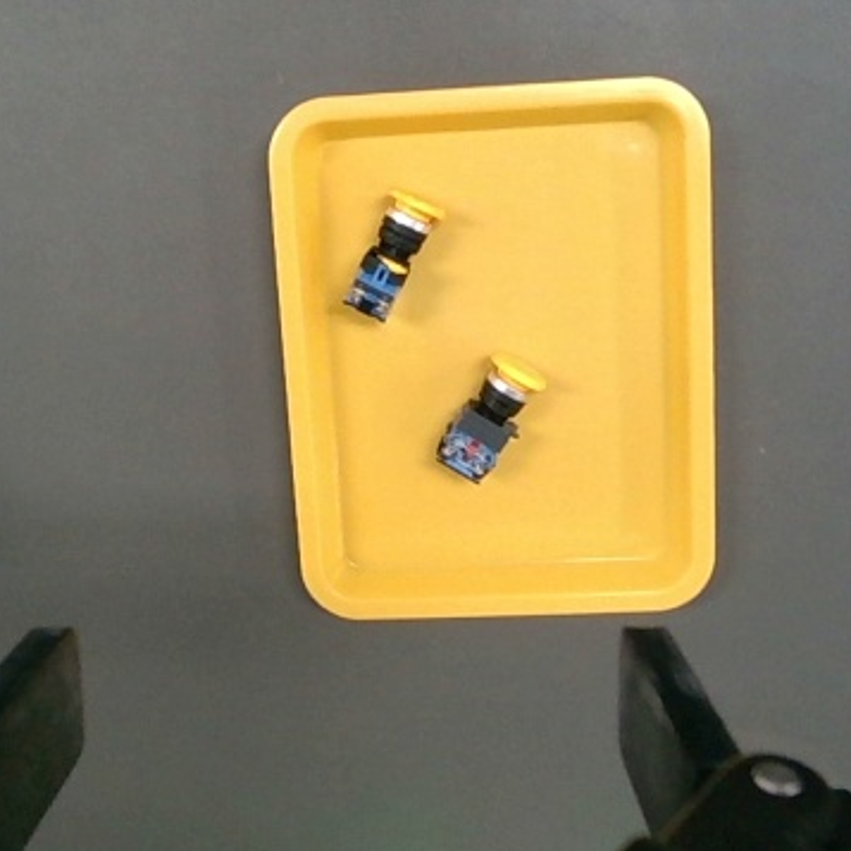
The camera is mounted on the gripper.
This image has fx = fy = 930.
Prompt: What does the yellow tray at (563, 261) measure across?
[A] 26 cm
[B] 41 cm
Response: A

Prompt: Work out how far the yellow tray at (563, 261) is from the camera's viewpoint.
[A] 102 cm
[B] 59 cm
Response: B

